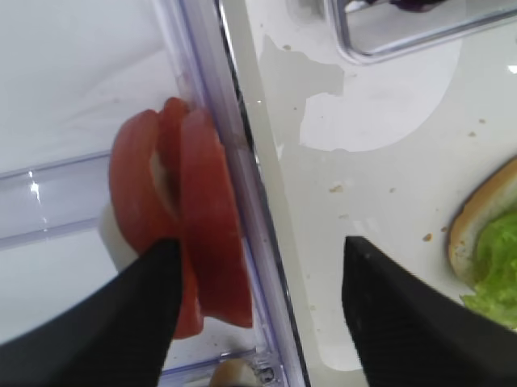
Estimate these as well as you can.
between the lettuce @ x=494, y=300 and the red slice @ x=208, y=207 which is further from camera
The lettuce
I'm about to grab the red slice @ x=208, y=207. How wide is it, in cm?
1.6 cm
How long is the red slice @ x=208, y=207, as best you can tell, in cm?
7.1 cm
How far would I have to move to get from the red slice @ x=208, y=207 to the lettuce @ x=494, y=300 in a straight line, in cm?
14.3 cm
